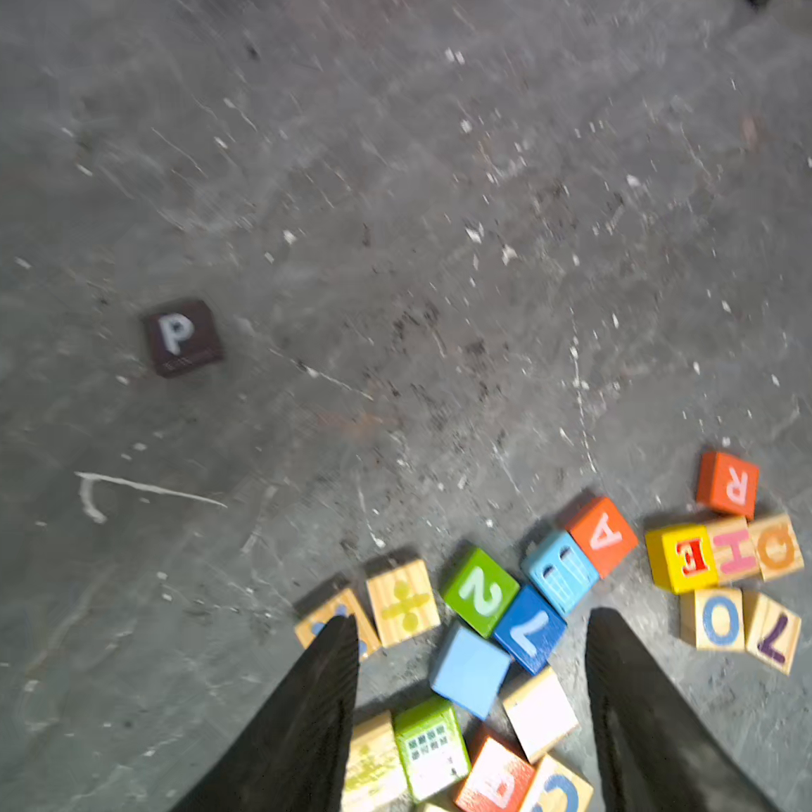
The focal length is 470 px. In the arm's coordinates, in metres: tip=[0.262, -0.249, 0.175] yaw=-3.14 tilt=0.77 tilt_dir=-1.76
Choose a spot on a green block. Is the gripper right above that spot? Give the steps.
Green block: pixel (435, 760)
Where the gripper would land: (417, 573)
Error right in the image ≈ 0.011 m
Error up in the image ≈ -0.076 m
Image right, in the arm's axes = (cos(yaw), sin(yaw)) = (cos(-3.14), sin(-3.14)) = (-1.000, -0.002)
Image up, in the arm's axes = (-sin(yaw), cos(yaw)) = (0.002, -1.000)
Move = error right * image right + error up * image up = 0.011 * (-1.000, -0.002) + (-0.076) * (0.002, -1.000) = (-0.011, 0.076) m
Goal = tip + move = (0.262, -0.249) + (-0.011, 0.076) = (0.251, -0.173) m
Distance to move = sqrt((-0.011)^2 + 0.076^2) = 0.077 m
Lined up (within 0.02 m)? 0.077 >= 0.02, so no
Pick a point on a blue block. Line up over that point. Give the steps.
Blue block: pixel (472, 664)
Where the gripper would land: (417, 573)
Error right in the image ≈ 0.028 m
Error up in the image ≈ -0.040 m
Image right, in the arm's axes = (cos(yaw), sin(yaw)) = (cos(-3.14), sin(-3.14)) = (-1.000, -0.002)
Image up, in the arm's axes = (-sin(yaw), cos(yaw)) = (0.002, -1.000)
Move = error right * image right + error up * image up = 0.028 * (-1.000, -0.002) + (-0.040) * (0.002, -1.000) = (-0.028, 0.040) m
Goal = tip + move = (0.262, -0.249) + (-0.028, 0.040) = (0.234, -0.209) m
Distance to move = sqrt((-0.028)^2 + 0.040^2) = 0.049 m
Lined up already (within 0.02 m)? 0.049 >= 0.02, so no
